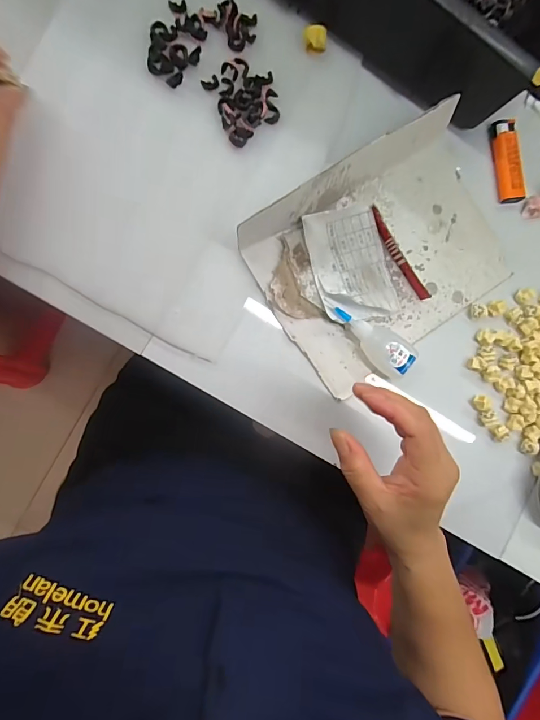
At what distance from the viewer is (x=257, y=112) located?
1.155ft

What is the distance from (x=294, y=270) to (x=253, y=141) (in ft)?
0.409

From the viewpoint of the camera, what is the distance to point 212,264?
347 millimetres

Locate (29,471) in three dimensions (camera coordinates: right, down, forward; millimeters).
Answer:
(-425, 196, 683)

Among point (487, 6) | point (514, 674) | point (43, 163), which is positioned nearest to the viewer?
point (43, 163)

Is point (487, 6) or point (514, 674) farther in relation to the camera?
point (514, 674)

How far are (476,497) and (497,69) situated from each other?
390 millimetres

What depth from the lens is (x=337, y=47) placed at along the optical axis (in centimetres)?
36.8

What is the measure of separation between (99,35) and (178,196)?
15.6cm

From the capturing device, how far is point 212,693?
190 millimetres

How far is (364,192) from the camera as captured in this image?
36.9 centimetres

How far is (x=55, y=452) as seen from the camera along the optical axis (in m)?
0.723

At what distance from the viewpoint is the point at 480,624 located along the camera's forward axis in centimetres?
61.3

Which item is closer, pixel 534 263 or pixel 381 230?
pixel 381 230

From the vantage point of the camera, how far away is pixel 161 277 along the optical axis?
34.1 centimetres

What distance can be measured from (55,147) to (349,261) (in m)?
0.266

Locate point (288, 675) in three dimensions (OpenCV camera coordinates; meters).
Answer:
(0.010, 0.176, 0.216)

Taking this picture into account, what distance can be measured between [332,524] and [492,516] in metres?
0.180

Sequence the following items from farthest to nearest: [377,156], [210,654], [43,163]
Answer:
[377,156] → [43,163] → [210,654]

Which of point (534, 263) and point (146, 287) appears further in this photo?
point (534, 263)

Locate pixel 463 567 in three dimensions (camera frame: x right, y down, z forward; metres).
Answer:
(0.322, 0.345, 0.645)

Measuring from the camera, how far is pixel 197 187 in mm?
347

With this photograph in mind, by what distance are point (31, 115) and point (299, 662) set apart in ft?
1.418
